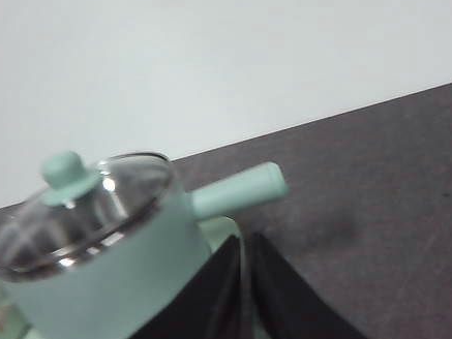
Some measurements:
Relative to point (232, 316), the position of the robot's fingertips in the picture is higher.
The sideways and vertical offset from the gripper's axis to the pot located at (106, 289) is 95 millimeters to the left and 142 millimeters down.
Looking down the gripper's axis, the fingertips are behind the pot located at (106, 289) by 158 millimeters.
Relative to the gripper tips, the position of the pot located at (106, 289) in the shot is lower.
